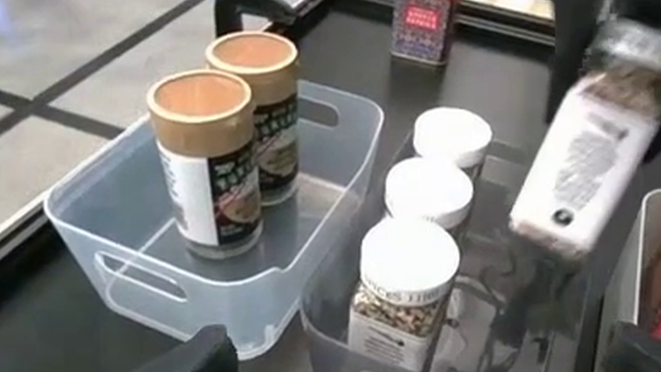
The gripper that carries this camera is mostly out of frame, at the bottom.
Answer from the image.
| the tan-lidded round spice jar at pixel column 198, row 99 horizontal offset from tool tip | 112 millimeters left |
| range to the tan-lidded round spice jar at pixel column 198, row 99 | 327 millimeters |
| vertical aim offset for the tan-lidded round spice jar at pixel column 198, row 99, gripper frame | 31 millimeters up |
